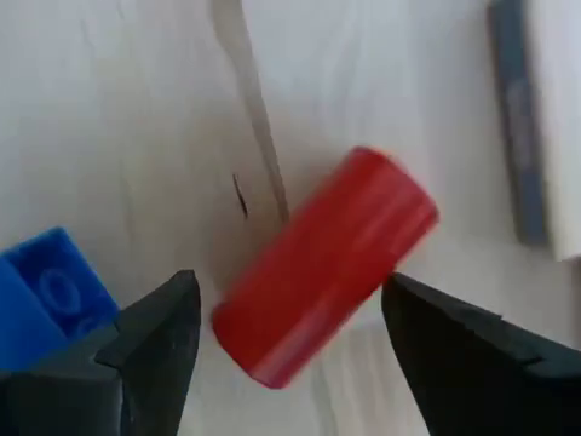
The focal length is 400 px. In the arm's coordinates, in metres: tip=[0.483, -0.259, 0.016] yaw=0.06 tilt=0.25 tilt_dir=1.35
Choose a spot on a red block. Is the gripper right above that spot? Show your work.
Red block: pixel (324, 281)
Going straight down, the gripper lands at: (296, 288)
Gap right in the picture ≈ 0.004 m
Gap up in the picture ≈ 0.006 m
Picture right, in the arm's axes = (cos(yaw), sin(yaw)) = (cos(0.06), sin(0.06)) = (0.998, 0.060)
Picture up, in the arm's axes = (-sin(yaw), cos(yaw)) = (-0.060, 0.998)
Move = gap right × picture right + gap up × picture up = 0.004 × (0.998, 0.060) + 0.006 × (-0.060, 0.998) = (0.004, 0.006) m
New position = tip + move = (0.483, -0.259) + (0.004, 0.006) = (0.487, -0.253) m
Distance to move = √(0.004² + 0.006²) = 0.007 m
Lined up (within 0.02 m)? 0.007 < 0.02, so yes
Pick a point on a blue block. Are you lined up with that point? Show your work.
Blue block: pixel (28, 297)
Going straight down, the gripper lands at: (296, 288)
Gap right in the picture ≈ -0.063 m
Gap up in the picture ≈ 0.004 m
Picture right, in the arm's axes = (cos(yaw), sin(yaw)) = (cos(0.06), sin(0.06)) = (0.998, 0.060)
Picture up, in the arm's axes = (-sin(yaw), cos(yaw)) = (-0.060, 0.998)
Move = gap right × picture right + gap up × picture up = -0.063 × (0.998, 0.060) + 0.004 × (-0.060, 0.998) = (-0.063, 0.000) m
New position = tip + move = (0.483, -0.259) + (-0.063, 0.000) = (0.420, -0.259) m
Distance to move = √((-0.063)² + 0.000²) = 0.063 m
Lined up (within 0.02 m)? 0.063 ≥ 0.02, so no
